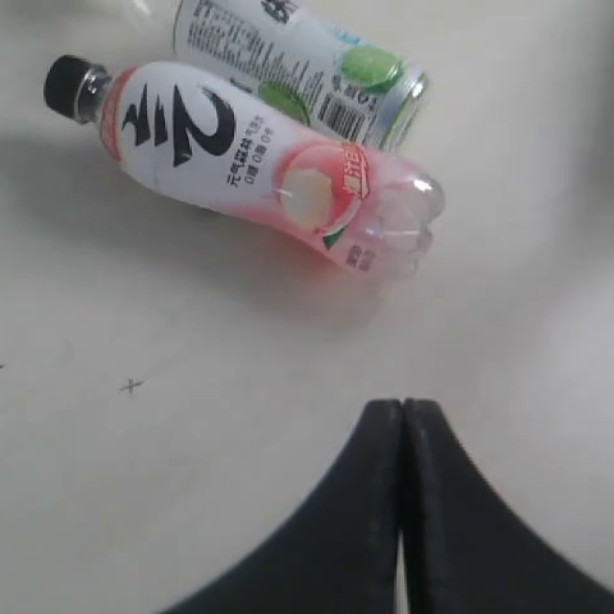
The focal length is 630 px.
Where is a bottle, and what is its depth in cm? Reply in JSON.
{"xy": [187, 133], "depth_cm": 30.4}
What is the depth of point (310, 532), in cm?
7.4
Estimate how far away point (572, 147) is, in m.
0.475
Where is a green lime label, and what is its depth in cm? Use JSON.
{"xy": [374, 69], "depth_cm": 34.8}
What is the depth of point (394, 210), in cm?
32.0
